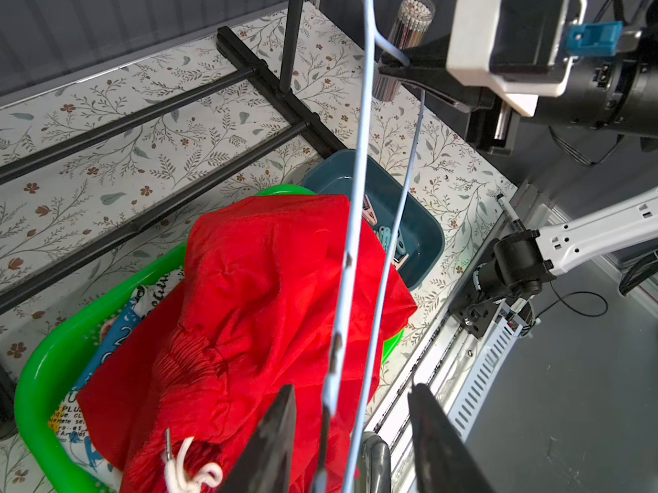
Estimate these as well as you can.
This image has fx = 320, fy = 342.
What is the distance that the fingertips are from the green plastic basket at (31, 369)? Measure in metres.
That's about 0.370 m.

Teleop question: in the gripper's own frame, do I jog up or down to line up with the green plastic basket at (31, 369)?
Move the gripper down.

